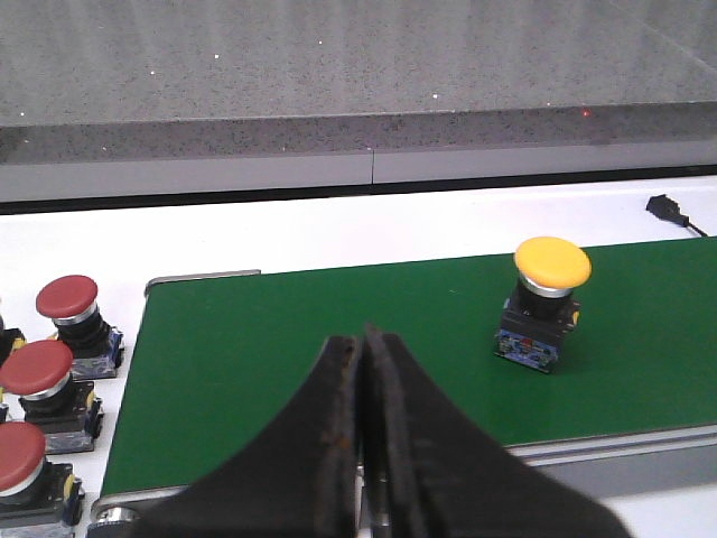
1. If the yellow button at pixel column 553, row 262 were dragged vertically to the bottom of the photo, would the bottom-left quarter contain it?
no
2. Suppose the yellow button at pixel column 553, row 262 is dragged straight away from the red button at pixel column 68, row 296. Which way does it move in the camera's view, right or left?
right
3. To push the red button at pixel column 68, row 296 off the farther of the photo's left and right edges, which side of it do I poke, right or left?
left
